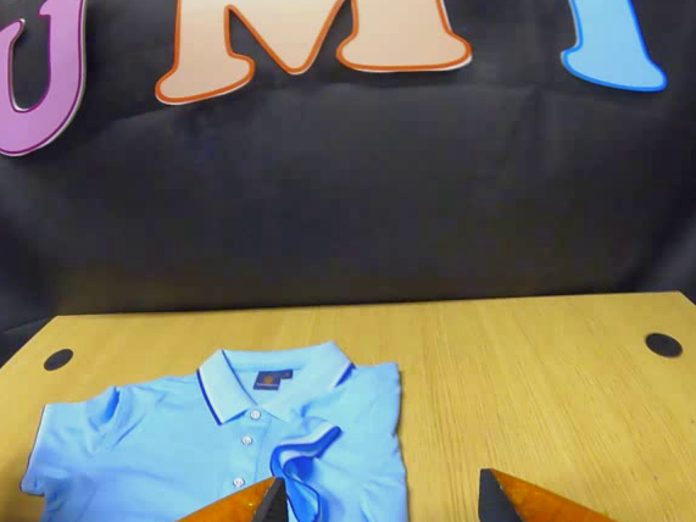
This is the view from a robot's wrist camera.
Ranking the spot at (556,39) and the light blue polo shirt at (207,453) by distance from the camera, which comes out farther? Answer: Probably the spot at (556,39).
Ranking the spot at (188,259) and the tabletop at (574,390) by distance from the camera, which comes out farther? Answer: Probably the spot at (188,259).
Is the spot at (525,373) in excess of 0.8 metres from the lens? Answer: no
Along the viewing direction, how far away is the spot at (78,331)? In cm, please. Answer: Close to 51.3 centimetres.
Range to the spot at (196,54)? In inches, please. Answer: 14.7 inches, roughly.
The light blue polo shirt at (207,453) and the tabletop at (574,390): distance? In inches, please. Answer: I get 14.6 inches.
